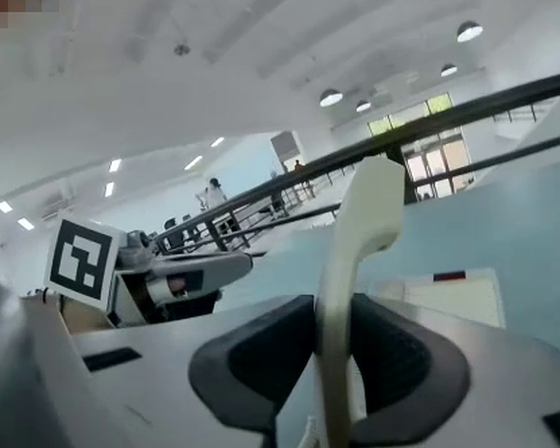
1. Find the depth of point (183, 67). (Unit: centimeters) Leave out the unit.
306.2
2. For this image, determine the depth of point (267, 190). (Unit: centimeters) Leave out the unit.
109.0
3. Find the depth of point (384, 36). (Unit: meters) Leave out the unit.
3.097
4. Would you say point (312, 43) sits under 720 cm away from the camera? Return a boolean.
true
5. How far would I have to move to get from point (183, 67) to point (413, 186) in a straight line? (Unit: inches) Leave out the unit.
168.1
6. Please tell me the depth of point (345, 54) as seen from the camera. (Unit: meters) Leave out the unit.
3.769
